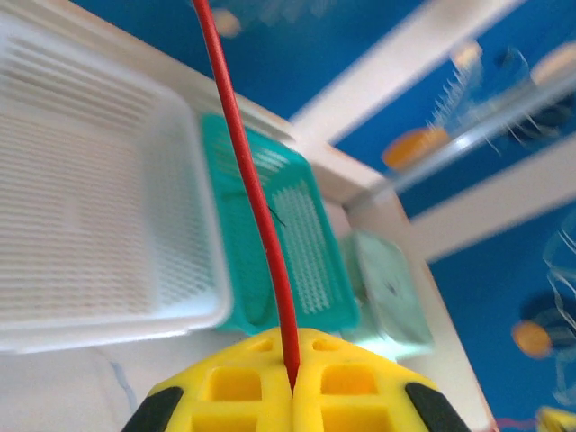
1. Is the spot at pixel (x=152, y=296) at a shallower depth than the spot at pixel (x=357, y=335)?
yes
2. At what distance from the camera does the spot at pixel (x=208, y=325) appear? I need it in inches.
14.5 inches
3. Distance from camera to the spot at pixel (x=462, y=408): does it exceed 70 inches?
no
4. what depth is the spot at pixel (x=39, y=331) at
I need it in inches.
10.3 inches
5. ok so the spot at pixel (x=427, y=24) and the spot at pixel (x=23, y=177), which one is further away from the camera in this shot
the spot at pixel (x=427, y=24)
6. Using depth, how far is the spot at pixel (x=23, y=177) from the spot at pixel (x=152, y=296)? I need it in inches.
7.9 inches
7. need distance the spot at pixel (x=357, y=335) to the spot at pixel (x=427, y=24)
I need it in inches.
21.9 inches
